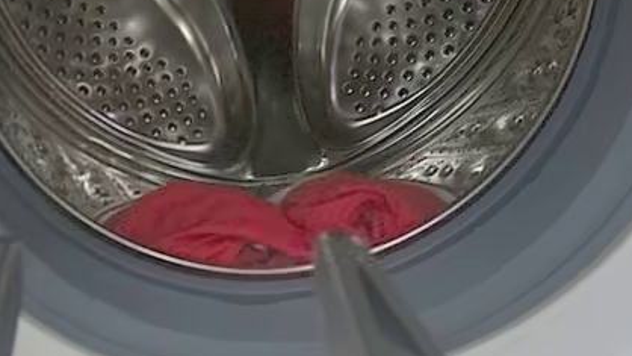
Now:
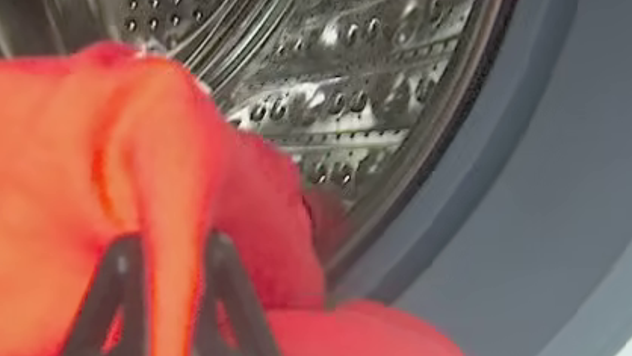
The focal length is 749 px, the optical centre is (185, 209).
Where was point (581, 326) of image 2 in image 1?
[563, 233]
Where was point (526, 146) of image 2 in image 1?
[562, 135]
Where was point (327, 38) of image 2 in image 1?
[498, 125]
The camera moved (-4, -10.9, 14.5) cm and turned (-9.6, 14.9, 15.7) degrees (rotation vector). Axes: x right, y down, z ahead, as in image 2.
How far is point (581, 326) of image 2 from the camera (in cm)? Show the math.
Match in image 1: (563, 233)
Lens distortion: small
Without the rotation = (563, 233) rotated by (9.6, -14.9, -15.7) degrees = (325, 40)
Parallax in y = 40 - 326 = -286 px
Pixels from centre = 40 - 209 = -169 px
Depth = (focal length · move down - pixels from centre · move ahead) / parallax = (749 · (-10.9) - (-169) · 14.5) / (-286) = (-8164.1 - (-2450.5)) / (-286) = -5713.6 / (-286) = 20.0 cm
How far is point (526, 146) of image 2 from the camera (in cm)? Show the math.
Match in image 1: (562, 135)
Lens distortion: small
Without the rotation = (562, 135) rotated by (9.6, -14.9, -15.7) degrees = (305, -53)
Parallax in x = 305 - 526 = -221 px
Pixels from centre = 305 - 185 = 120 px
Depth = (focal length · move right - pixels from centre · move ahead) / parallax = (749 · (-4) - 120 · 14.5) / (-221) = (-2996 - 1740) / (-221) = -4736 / (-221) = 21.4 cm
